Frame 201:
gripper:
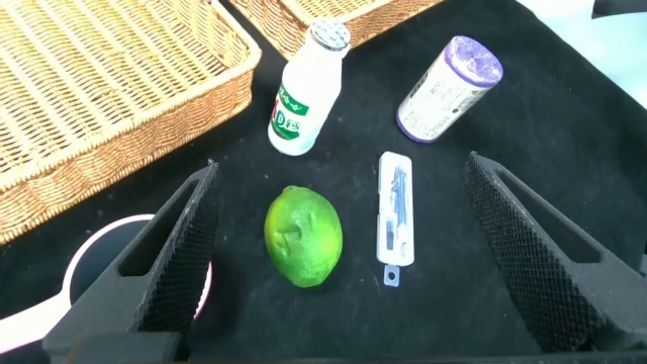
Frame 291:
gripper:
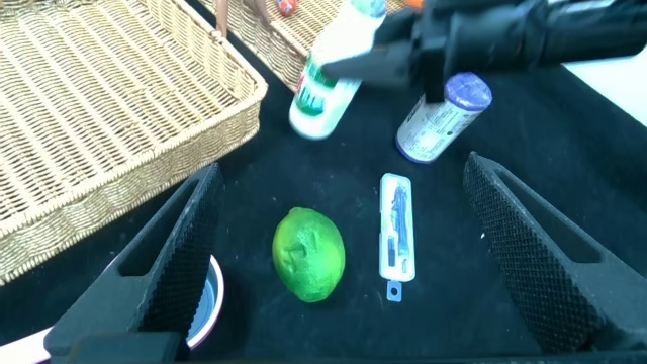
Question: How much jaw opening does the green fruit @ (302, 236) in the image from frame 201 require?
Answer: approx. 0.072 m

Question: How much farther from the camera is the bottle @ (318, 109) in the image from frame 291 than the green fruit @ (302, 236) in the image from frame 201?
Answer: 0.051 m

